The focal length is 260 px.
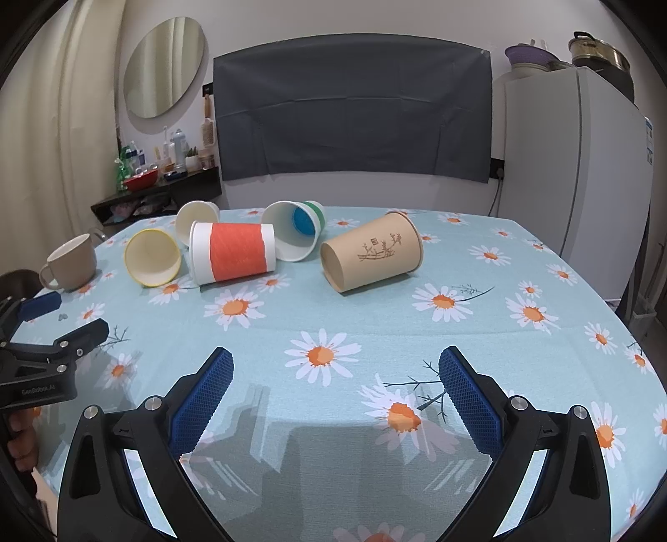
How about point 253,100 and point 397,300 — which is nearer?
point 397,300

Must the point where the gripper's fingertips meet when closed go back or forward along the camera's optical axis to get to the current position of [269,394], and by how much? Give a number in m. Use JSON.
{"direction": "forward", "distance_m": 0.025}

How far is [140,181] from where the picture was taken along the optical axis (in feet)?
2.607

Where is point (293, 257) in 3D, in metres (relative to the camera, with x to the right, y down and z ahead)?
(-0.050, -0.026, 0.320)

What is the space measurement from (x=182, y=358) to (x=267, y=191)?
0.981m

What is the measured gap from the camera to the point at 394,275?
254 millimetres

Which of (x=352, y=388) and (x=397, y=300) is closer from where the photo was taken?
(x=352, y=388)

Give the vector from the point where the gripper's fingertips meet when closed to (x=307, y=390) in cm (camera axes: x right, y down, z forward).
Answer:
(-1.8, 3.8, 2.8)

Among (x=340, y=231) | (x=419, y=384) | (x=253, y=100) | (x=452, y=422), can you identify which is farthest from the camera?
(x=253, y=100)

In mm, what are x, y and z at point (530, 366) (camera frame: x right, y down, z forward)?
(160, 72, 154)

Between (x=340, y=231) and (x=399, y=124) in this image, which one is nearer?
(x=340, y=231)

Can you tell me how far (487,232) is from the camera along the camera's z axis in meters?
0.406

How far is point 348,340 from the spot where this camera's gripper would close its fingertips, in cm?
7.0

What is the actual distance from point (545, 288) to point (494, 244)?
13.1 centimetres

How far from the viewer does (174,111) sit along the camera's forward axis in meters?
0.856

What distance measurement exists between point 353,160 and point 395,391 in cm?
93.9

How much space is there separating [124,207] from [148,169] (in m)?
0.229

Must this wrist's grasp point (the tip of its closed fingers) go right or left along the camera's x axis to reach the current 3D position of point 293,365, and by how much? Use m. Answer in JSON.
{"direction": "left", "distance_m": 0.030}

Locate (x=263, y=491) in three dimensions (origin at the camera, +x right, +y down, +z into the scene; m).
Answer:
(-0.037, 0.112, 0.096)

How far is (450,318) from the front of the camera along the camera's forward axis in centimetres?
21.4

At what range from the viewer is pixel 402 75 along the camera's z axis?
2.373 feet

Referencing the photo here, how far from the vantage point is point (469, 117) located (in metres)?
0.764

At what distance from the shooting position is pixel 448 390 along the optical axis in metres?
0.096

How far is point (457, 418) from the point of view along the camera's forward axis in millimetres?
129

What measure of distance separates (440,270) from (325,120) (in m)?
0.837

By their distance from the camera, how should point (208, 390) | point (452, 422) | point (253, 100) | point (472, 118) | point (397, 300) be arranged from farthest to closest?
point (253, 100)
point (472, 118)
point (397, 300)
point (452, 422)
point (208, 390)

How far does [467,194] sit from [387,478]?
42.63 inches
